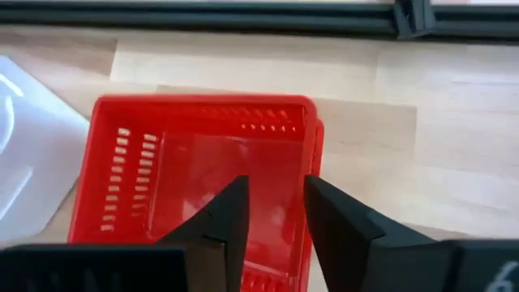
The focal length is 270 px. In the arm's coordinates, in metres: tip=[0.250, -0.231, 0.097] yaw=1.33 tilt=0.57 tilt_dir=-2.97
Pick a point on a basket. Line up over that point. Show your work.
Basket: at (195, 169)
Spot straight below the gripper: (303, 189)
Error right in the image ≈ -0.093 m
Error up in the image ≈ 0.015 m
Image right, in the arm's axes = (cos(yaw), sin(yaw)) = (cos(1.33), sin(1.33)) = (0.238, 0.971)
Image up, in the arm's axes = (-sin(yaw), cos(yaw)) = (-0.971, 0.238)
Move = error right * image right + error up * image up = -0.093 * (0.238, 0.971) + 0.015 * (-0.971, 0.238) = (-0.037, -0.087) m
Target = tip + move = (0.250, -0.231) + (-0.037, -0.087) = (0.213, -0.318) m
Distance to move = sqrt((-0.037)^2 + (-0.087)^2) = 0.095 m
Lined up before moving (within 0.02 m)? 0.095 >= 0.02, so no
